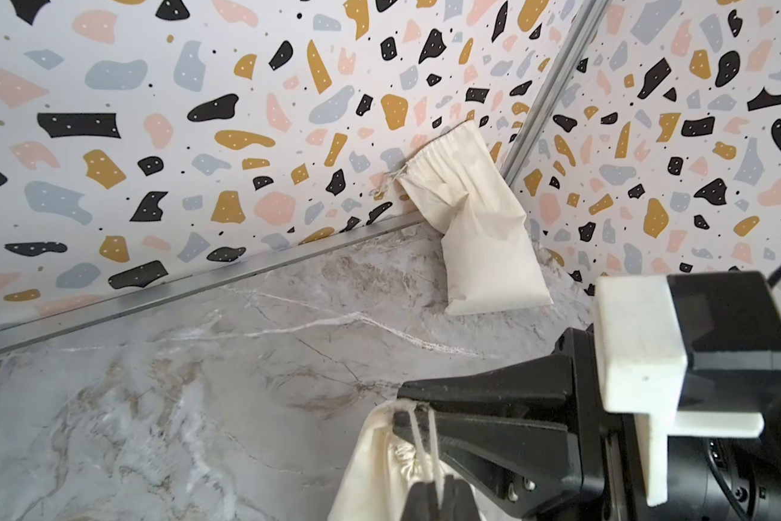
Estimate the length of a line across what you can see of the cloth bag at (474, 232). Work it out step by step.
Actual span ~ 27.4 cm
Edge pixels: (440, 138), (503, 309)
Span in pixels = sqrt((503 - 440)**2 + (309 - 138)**2) = 182 px
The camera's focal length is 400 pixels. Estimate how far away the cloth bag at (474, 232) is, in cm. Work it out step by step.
Depth = focal length * actual span / span in pixels = 400 * 27.4 / 182 = 60.2 cm
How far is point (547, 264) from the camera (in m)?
0.768
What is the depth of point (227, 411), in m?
0.430
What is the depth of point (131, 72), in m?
0.337
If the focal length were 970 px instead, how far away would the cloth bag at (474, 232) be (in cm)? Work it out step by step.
Depth = focal length * actual span / span in pixels = 970 * 27.4 / 182 = 146.0 cm
